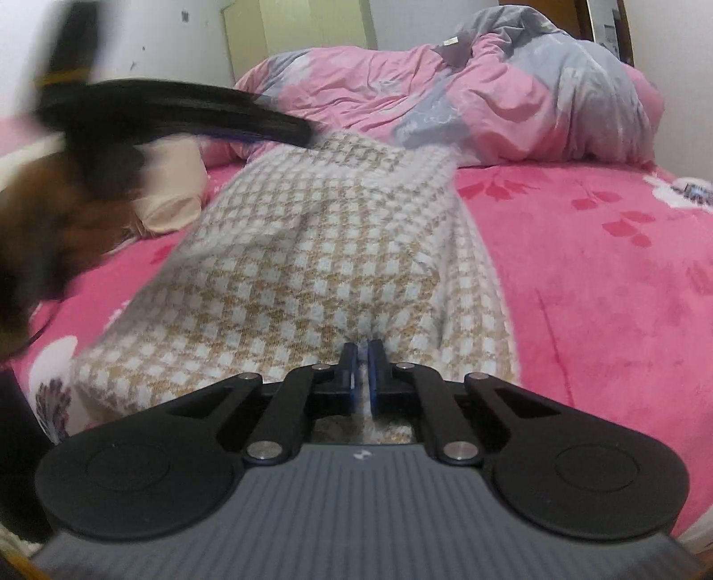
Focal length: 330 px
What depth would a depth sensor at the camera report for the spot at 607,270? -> 22.8 cm
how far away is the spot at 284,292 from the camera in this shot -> 14.8 cm
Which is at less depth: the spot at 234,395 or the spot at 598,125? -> the spot at 234,395
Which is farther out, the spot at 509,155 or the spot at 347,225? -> the spot at 509,155
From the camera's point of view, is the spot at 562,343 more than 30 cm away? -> no
